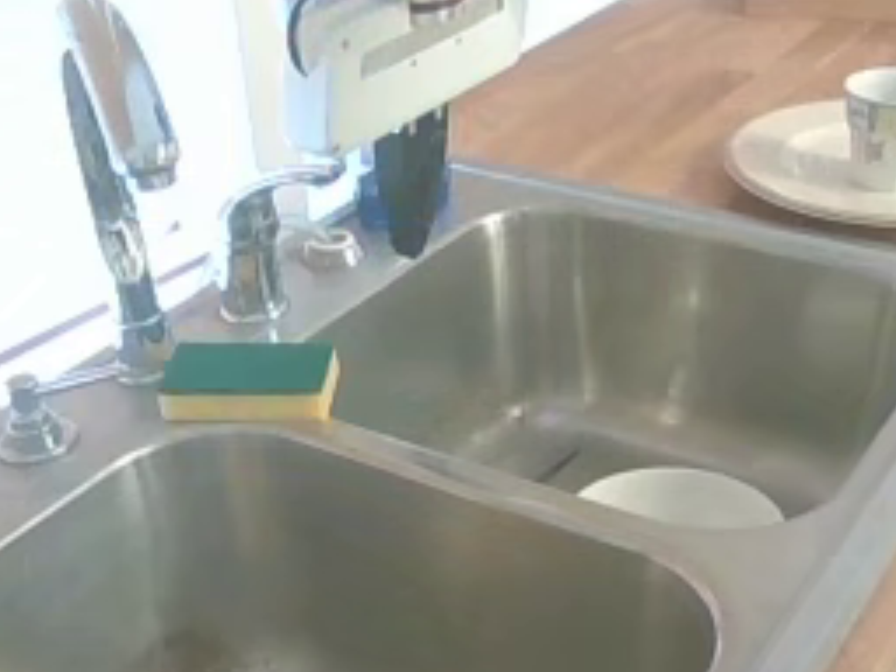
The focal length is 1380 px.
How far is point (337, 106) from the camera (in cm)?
73.2
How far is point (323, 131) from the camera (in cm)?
73.4
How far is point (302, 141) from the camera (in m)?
0.745
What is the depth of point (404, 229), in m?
0.859
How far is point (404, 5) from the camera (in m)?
0.751
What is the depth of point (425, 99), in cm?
79.9
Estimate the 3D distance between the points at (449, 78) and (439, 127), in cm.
3.3
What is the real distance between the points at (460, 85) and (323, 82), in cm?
12.7
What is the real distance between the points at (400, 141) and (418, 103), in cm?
2.7
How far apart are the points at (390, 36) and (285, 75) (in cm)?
6.4
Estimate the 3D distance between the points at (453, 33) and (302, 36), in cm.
11.9
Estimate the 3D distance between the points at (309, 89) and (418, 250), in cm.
16.0
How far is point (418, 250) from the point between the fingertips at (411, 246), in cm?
1.4
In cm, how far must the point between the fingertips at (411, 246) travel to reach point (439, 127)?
8.1
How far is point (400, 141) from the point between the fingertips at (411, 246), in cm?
8.5
